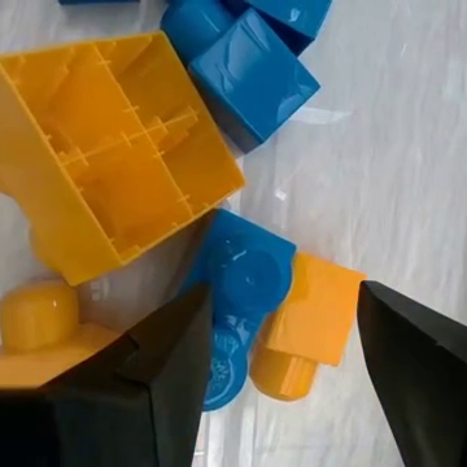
Q1. Which sits closer to the frame's right border: the blue block at (243, 292) or the big yellow block at (100, 143)?
A1. The blue block.

Q2. If the box drawn around the blue block at (243, 292) is expanded until it covers the big yellow block at (100, 143) too, which vertical edge of the box stays where it was, the left or right one?
A2. Right.

